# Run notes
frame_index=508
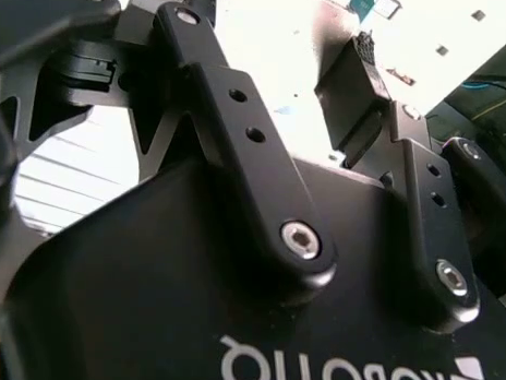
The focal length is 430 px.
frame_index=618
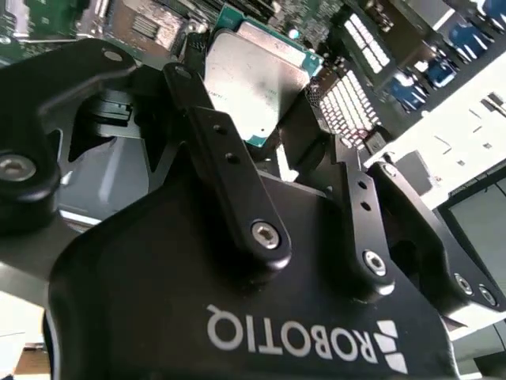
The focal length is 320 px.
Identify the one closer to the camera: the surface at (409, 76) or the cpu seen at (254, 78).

cpu seen at (254, 78)

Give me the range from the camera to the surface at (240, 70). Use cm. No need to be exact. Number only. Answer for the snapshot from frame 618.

14

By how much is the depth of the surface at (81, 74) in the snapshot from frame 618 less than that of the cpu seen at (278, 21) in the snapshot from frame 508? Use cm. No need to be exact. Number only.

6

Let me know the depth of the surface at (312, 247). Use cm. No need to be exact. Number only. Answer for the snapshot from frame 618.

8

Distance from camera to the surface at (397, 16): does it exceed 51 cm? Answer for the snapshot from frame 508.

nope

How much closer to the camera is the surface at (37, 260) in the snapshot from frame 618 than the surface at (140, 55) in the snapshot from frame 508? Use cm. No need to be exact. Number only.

5

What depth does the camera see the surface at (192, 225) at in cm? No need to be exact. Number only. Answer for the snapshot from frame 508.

8

